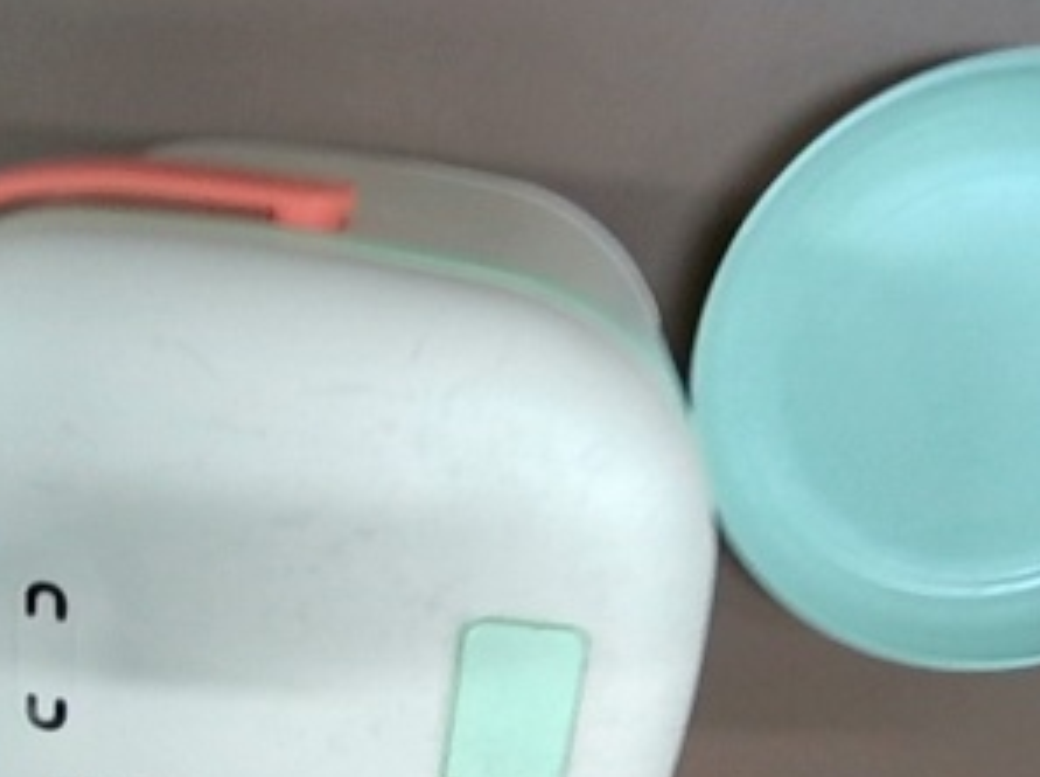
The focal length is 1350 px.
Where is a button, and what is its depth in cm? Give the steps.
Location: (516, 712)
Edge pixels: (452, 707), (577, 723)
Apparent span = √((577 − 452)² + (723 − 707)²) = 126 px
Physical span ≈ 2.5 cm
Distance = focal length × physical span / apparent span = 1350 × 2.5 / 126 = 26.8 cm
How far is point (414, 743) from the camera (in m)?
0.27
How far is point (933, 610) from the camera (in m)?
0.45
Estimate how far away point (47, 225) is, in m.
0.26
